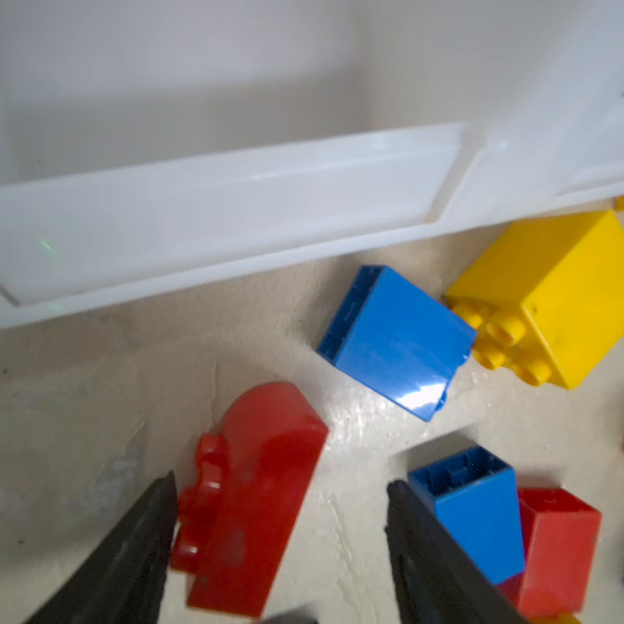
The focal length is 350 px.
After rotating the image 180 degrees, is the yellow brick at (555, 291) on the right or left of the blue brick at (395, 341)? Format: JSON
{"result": "left"}
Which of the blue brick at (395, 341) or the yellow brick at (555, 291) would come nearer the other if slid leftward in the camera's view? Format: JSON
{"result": "the yellow brick"}
